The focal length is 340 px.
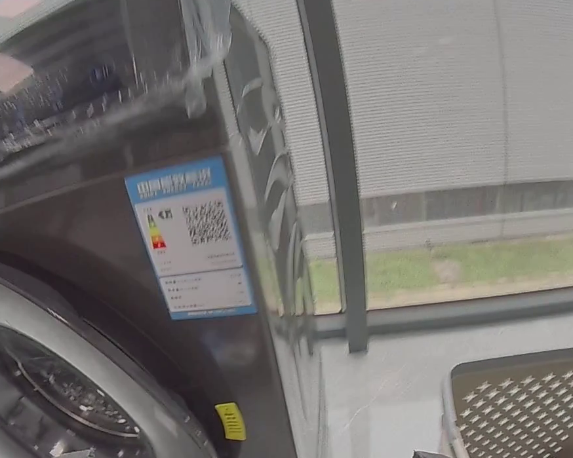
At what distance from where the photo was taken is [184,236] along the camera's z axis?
21.5 cm

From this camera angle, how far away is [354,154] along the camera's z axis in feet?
2.686

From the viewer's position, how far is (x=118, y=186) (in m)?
0.205

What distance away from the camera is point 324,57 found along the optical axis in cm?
74.6

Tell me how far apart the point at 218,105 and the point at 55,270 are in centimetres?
18.2

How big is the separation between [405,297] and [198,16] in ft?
3.600

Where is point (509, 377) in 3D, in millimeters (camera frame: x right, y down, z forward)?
(367, 224, 468)

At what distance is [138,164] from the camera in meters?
0.199

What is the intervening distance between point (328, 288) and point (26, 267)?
960mm

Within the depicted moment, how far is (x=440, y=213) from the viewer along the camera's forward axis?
3.316ft

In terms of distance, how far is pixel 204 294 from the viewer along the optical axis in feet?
0.756

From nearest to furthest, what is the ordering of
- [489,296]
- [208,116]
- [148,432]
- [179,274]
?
1. [208,116]
2. [179,274]
3. [148,432]
4. [489,296]

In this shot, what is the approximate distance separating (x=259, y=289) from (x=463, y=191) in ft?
3.115

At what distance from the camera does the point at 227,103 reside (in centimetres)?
20.2

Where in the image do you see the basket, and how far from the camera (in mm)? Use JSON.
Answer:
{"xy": [548, 410], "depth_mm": 480}

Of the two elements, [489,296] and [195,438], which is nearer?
[195,438]

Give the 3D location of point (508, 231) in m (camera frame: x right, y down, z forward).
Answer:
(0.716, -0.011, 1.017)

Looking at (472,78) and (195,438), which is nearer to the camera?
(195,438)
